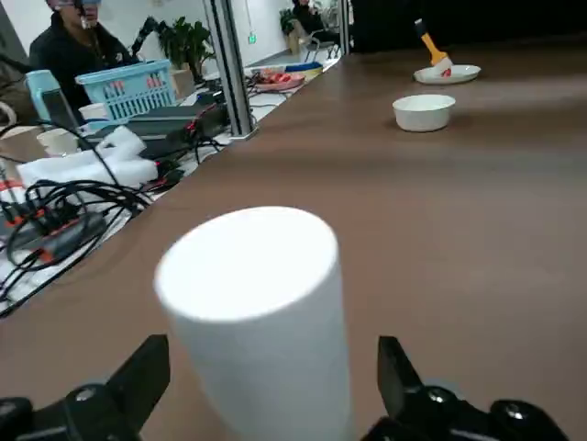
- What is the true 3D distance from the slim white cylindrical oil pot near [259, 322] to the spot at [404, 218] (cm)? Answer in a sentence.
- The distance separating the slim white cylindrical oil pot near [259, 322] and the spot at [404, 218] is roughly 38.1 cm.
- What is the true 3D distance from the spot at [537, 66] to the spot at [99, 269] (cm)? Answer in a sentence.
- The distance separating the spot at [537, 66] and the spot at [99, 269] is roughly 123.3 cm.
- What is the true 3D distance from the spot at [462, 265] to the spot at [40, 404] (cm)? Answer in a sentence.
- The distance separating the spot at [462, 265] and the spot at [40, 404] is roughly 39.8 cm.
